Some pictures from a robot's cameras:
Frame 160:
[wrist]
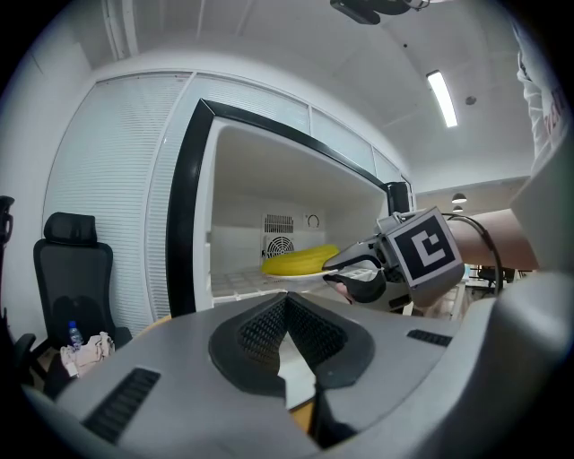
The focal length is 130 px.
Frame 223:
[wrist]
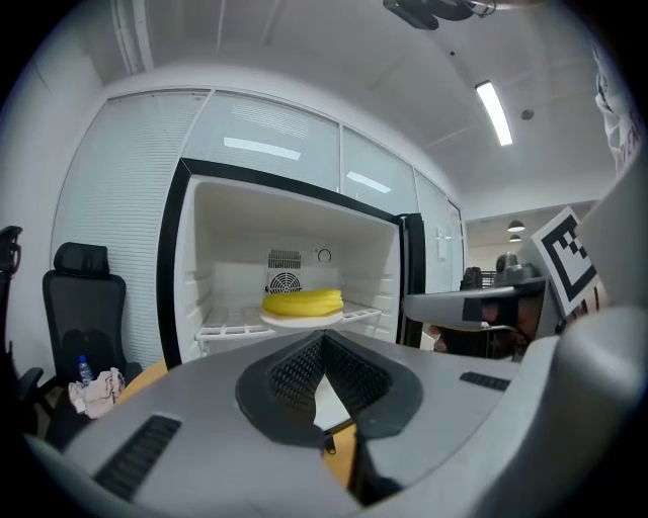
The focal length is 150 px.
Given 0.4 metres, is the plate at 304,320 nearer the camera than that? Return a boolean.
True
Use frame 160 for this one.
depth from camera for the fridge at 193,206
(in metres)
0.090 metres
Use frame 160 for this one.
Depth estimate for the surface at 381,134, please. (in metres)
1.841 metres
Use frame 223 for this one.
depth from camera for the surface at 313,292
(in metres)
0.274 metres
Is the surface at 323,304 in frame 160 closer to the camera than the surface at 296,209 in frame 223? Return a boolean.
True
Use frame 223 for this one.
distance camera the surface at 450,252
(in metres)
2.031 metres
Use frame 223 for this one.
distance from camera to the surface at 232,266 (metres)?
0.316 metres
